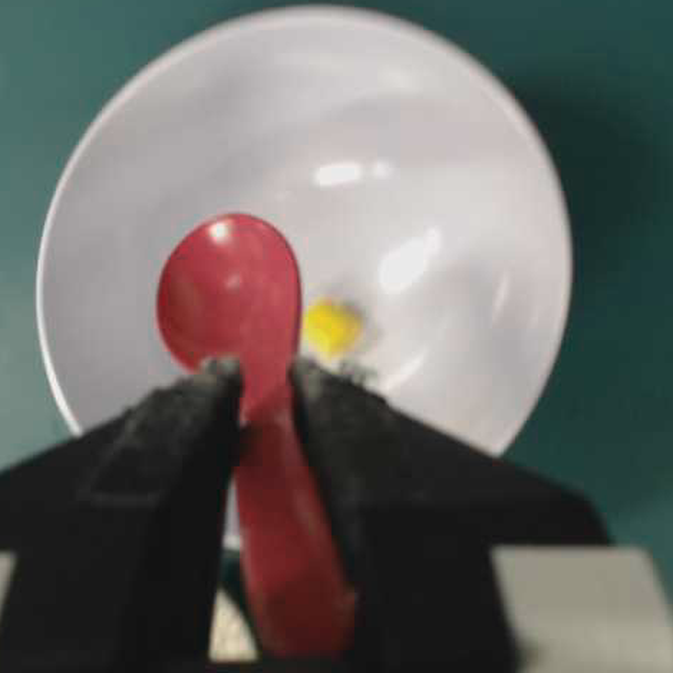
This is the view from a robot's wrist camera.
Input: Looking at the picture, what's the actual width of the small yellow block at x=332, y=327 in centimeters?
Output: Roughly 1.8 cm
